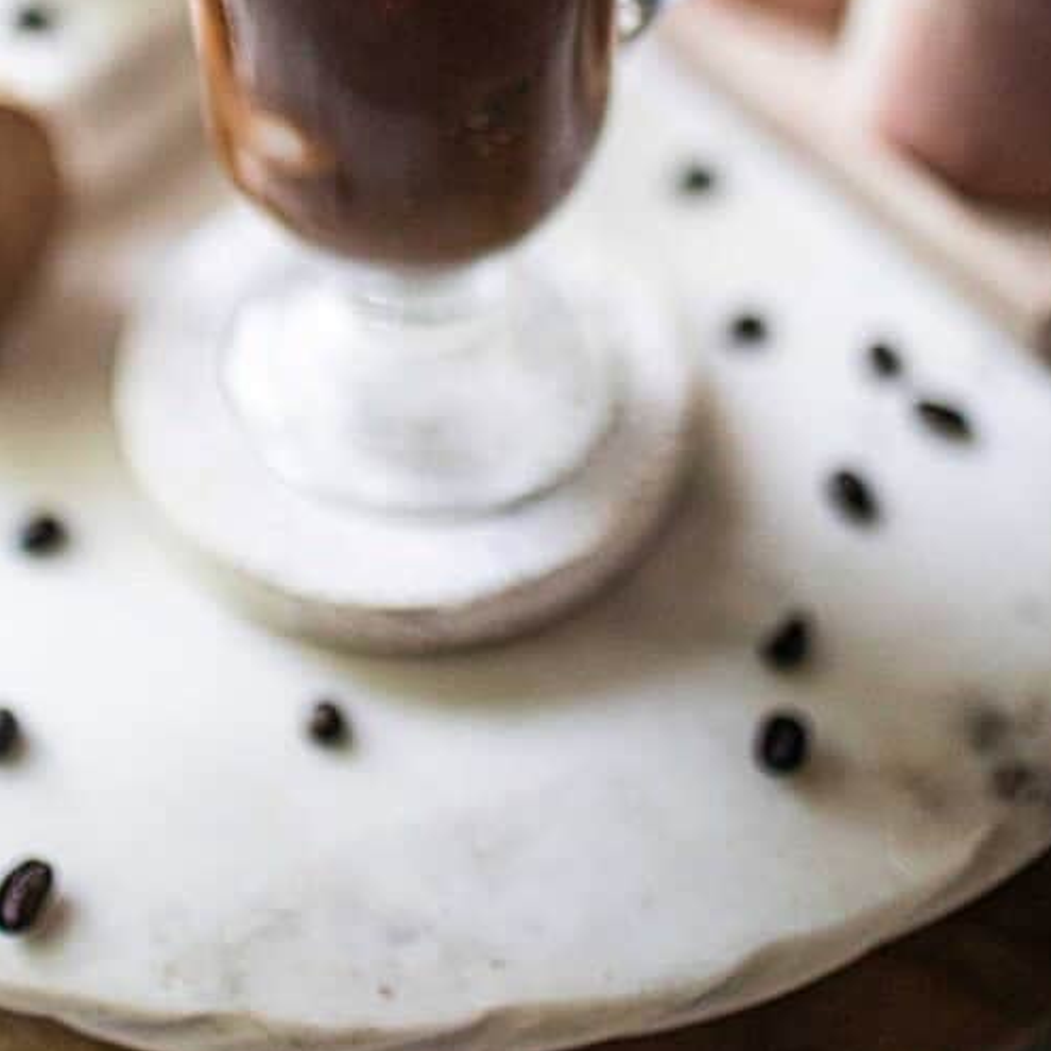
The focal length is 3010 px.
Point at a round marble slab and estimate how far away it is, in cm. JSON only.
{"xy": [393, 546], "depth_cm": 45.7}
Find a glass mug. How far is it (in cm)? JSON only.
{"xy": [438, 7], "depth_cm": 40.6}
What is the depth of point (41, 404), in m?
0.490
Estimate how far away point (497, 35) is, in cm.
41.2
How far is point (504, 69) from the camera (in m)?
0.417
